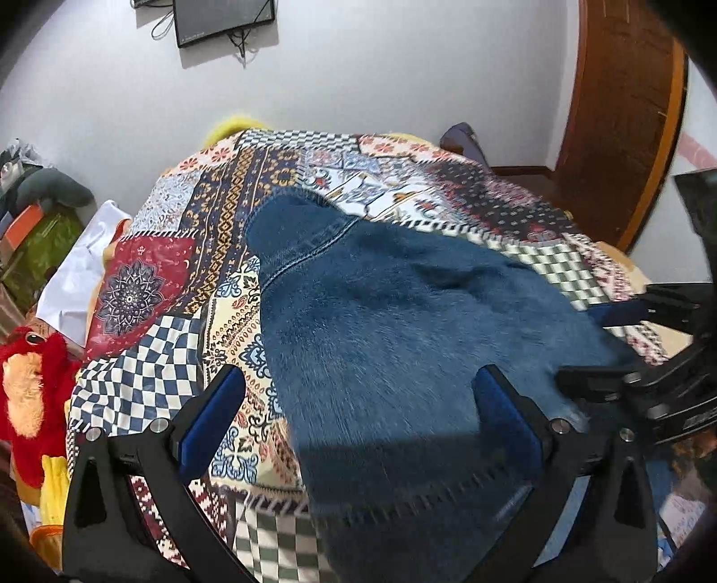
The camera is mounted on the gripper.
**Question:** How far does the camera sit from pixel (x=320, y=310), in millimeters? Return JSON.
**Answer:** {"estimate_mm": 149}

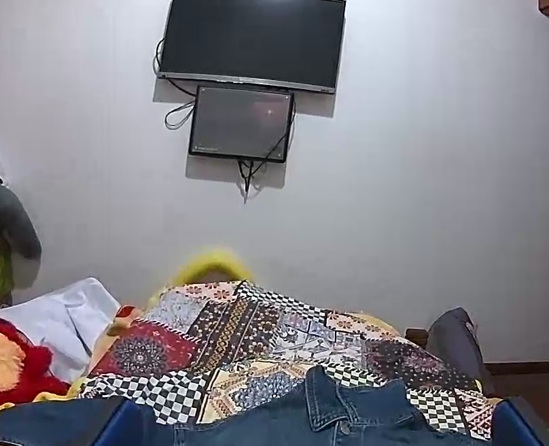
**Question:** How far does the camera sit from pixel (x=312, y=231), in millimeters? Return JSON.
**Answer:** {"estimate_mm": 1837}

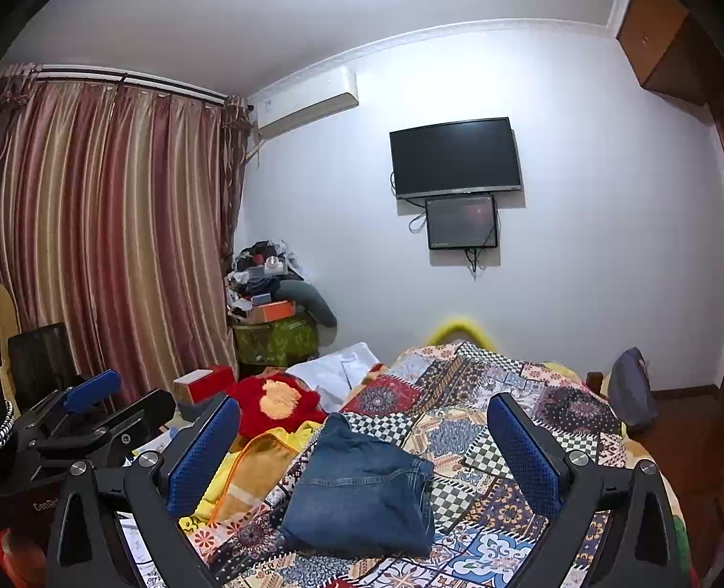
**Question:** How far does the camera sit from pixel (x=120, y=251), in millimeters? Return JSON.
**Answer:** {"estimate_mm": 1306}

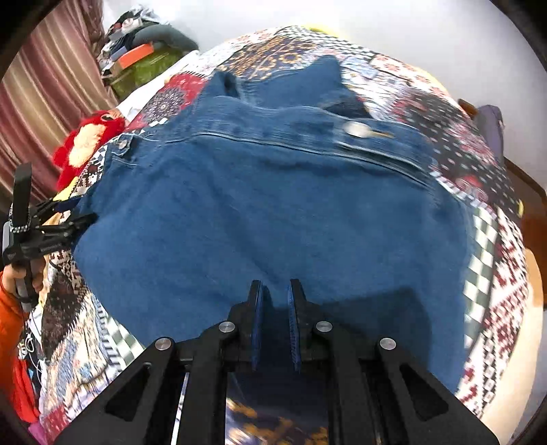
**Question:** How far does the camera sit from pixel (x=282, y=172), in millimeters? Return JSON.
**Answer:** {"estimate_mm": 142}

